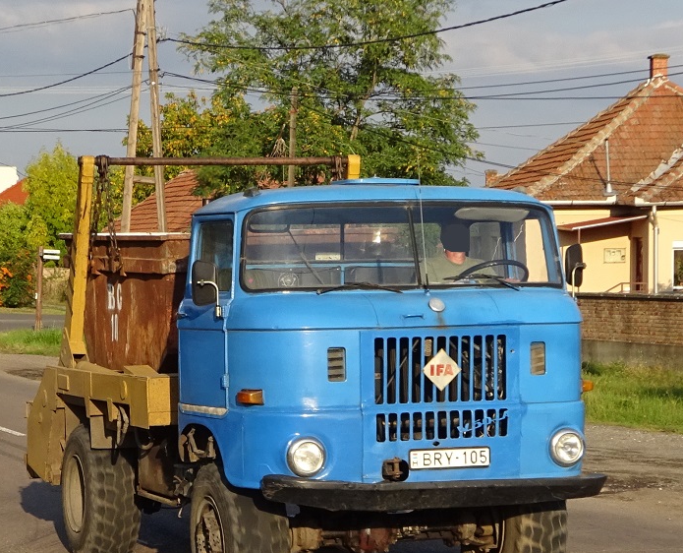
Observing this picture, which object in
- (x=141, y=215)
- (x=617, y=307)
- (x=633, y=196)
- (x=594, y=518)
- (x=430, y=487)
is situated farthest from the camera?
(x=141, y=215)

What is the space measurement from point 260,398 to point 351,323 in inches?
23.5

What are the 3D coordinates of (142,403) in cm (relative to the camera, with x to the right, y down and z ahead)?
(-120, 77, 789)

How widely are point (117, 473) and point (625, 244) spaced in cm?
2514

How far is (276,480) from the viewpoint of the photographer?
653 cm

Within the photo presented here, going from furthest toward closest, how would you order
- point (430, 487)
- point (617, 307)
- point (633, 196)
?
1. point (633, 196)
2. point (617, 307)
3. point (430, 487)

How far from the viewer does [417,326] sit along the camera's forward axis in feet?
21.9

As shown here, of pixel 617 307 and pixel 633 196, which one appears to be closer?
pixel 617 307

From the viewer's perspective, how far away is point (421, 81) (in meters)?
37.7

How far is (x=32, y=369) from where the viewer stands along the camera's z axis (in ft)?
93.2

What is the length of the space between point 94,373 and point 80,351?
0.88 metres

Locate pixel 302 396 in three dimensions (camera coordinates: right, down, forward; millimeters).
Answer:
(-199, 604, 6614)

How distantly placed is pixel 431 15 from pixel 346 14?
2.47 meters

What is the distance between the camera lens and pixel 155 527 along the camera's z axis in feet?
33.7

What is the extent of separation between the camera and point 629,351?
2383cm

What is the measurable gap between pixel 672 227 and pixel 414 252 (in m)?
25.0

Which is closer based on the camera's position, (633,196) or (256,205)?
(256,205)

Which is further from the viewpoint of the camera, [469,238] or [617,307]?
[617,307]

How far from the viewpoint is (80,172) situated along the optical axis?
9706 millimetres

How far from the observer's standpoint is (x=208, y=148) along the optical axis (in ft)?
139

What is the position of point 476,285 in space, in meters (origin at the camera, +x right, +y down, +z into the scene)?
(0.75, 0.05, 7.25)

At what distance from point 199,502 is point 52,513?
4292 millimetres

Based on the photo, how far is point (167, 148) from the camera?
59.0m
